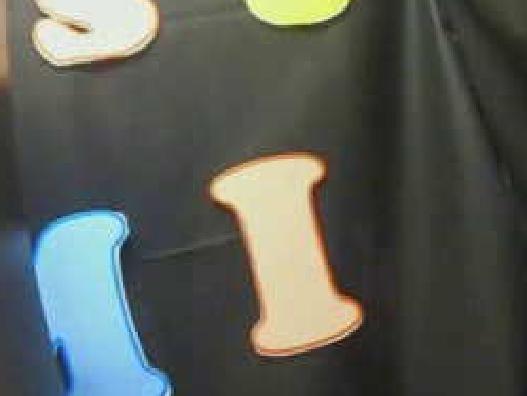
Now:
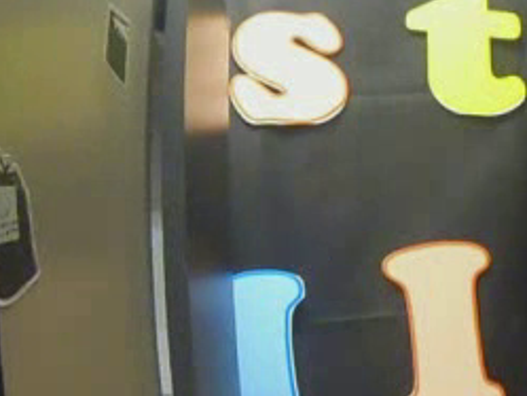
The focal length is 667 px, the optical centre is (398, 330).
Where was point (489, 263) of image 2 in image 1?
[325, 173]
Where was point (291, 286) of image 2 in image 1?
[113, 225]
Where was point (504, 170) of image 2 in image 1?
[335, 77]
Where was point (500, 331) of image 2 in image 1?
[346, 243]
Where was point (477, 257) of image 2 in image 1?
[310, 168]
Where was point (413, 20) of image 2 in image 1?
out of view
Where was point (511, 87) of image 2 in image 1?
out of view
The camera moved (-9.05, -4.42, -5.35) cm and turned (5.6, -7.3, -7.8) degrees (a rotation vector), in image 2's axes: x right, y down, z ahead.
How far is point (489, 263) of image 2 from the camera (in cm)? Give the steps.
In image 1: (325, 173)
Lens distortion: too large to triangulate
Depth by eye ≈ 96.2 cm
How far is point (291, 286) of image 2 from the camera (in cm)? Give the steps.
In image 1: (113, 225)
Lens distortion: too large to triangulate
Depth by eye ≈ 86.2 cm
